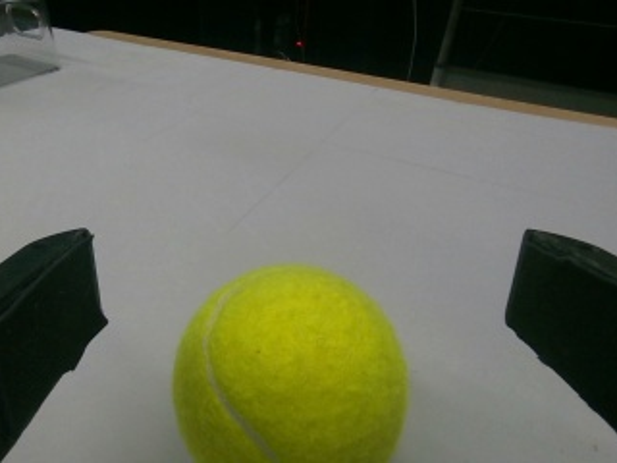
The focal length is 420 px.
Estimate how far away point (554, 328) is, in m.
0.081
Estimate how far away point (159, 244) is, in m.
0.223
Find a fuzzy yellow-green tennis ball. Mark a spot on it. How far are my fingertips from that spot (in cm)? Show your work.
Where the fingertips would meet: at (300, 255), depth ~ 11.2 cm
Fuzzy yellow-green tennis ball: at (292, 369), depth ~ 9.2 cm
Ahead = object depth - fingertip depth = 9.2 - 11.2 = -2.0 cm
Right of the fingertips ~ -0.3 cm
Down from the fingertips ~ 2.4 cm
Distance = sqrt(ahead**2 + right**2 + down**2) = sqrt((-2.0)**2 + (-0.3)**2 + 2.4**2) = 3.1 cm
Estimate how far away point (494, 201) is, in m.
0.265
